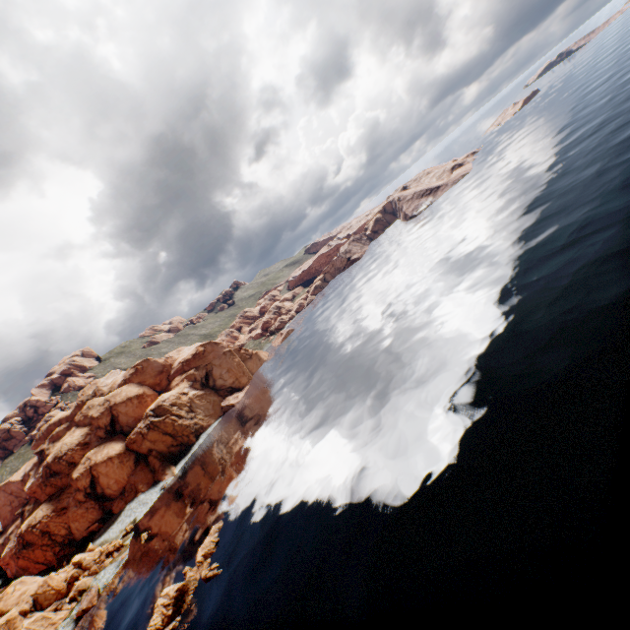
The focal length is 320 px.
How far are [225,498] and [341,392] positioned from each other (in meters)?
25.2

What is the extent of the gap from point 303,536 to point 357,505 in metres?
7.07

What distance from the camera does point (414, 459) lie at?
99.5 ft

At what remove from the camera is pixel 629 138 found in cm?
5172

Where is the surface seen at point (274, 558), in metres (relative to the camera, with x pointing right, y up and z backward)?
(-4.28, -25.50, -32.97)

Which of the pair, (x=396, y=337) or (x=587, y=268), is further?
(x=396, y=337)

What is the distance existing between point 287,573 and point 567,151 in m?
89.9

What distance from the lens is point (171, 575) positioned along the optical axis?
4409cm

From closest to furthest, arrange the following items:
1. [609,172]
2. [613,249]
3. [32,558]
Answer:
1. [613,249]
2. [609,172]
3. [32,558]

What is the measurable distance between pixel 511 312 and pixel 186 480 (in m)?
72.2

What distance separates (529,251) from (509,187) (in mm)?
38845

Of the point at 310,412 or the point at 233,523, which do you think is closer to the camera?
the point at 233,523

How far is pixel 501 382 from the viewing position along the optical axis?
30344 millimetres

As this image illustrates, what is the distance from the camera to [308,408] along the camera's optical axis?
55969 millimetres

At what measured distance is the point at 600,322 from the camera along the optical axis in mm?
27859

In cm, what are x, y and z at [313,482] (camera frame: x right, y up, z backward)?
(-18, -2043, -3834)

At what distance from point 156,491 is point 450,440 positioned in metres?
77.9

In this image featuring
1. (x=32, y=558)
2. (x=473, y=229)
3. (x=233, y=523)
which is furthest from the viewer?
(x=32, y=558)

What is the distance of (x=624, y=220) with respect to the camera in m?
36.4

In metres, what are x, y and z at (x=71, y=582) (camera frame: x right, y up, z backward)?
(-45.39, -49.79, -58.69)

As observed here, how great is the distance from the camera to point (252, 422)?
2773 inches

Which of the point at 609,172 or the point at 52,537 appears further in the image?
the point at 52,537

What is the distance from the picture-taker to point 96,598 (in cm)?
5391
